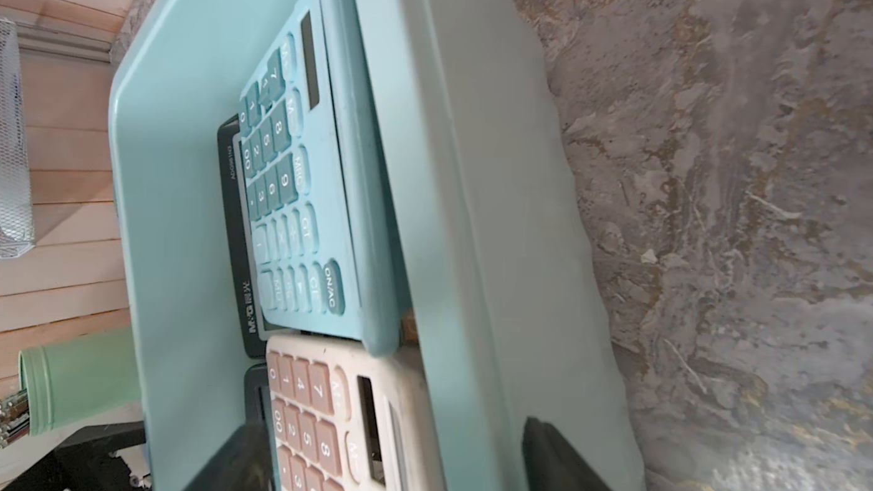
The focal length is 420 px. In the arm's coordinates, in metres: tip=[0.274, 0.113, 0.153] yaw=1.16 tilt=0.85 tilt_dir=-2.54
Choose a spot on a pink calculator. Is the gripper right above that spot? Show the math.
Pink calculator: pixel (336, 454)
Spot straight below the gripper: (606, 313)
Offset right in the image ≈ -0.042 m
Offset up in the image ≈ -0.027 m
Image right, in the arm's axes = (cos(yaw), sin(yaw)) = (cos(1.16), sin(1.16)) = (0.399, 0.917)
Image up, in the arm's axes = (-sin(yaw), cos(yaw)) = (-0.917, 0.399)
Move = offset right * image right + offset up * image up = -0.042 * (0.399, 0.917) + (-0.027) * (-0.917, 0.399) = (0.008, -0.049) m
New position = tip + move = (0.274, 0.113) + (0.008, -0.049) = (0.282, 0.064) m
Length of the move = sqrt(0.008^2 + (-0.049)^2) = 0.050 m
Lined up (within 0.02 m)? 0.050 >= 0.02, so no
